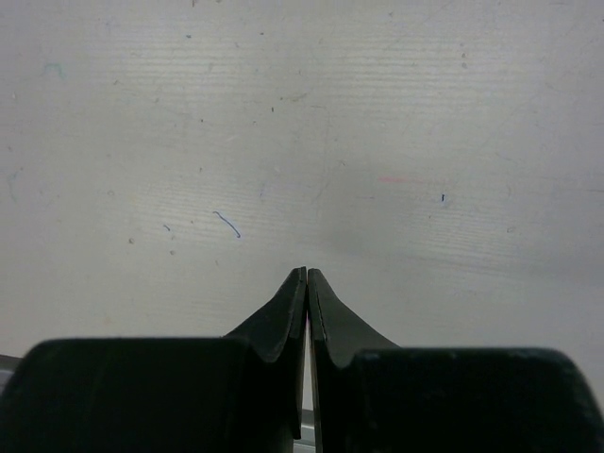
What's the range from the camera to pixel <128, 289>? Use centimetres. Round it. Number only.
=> 27
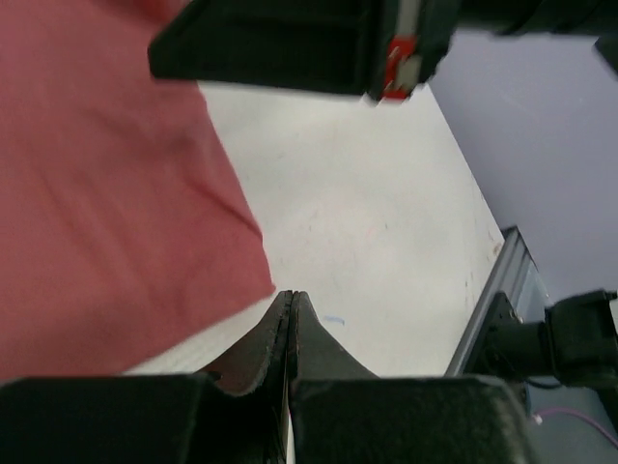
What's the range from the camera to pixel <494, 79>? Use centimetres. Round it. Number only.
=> 61
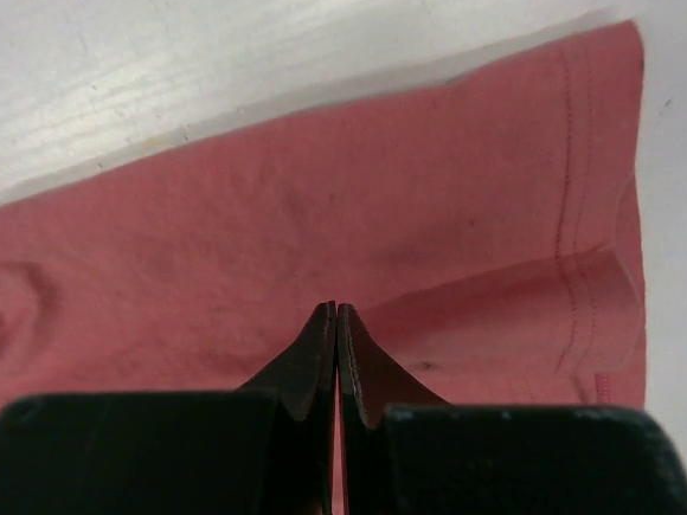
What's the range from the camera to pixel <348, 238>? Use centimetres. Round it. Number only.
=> 17
